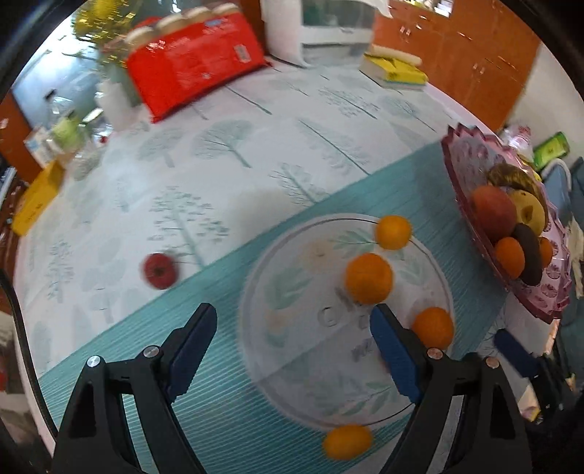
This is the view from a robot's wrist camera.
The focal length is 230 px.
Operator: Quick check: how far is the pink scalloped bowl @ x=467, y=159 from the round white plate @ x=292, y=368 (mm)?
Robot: Best guess: 324 millimeters.
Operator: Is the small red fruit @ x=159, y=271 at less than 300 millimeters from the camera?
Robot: Yes.
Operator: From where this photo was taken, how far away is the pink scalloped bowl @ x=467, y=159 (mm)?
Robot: Maybe 215 millimeters.
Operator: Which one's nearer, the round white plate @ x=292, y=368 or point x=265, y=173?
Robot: The round white plate @ x=292, y=368 is closer to the camera.
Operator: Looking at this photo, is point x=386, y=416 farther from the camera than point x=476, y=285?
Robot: No.
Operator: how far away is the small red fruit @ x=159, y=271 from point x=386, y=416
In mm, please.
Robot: It comes to 232 millimeters.
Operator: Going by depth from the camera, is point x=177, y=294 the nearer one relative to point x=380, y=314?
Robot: No.
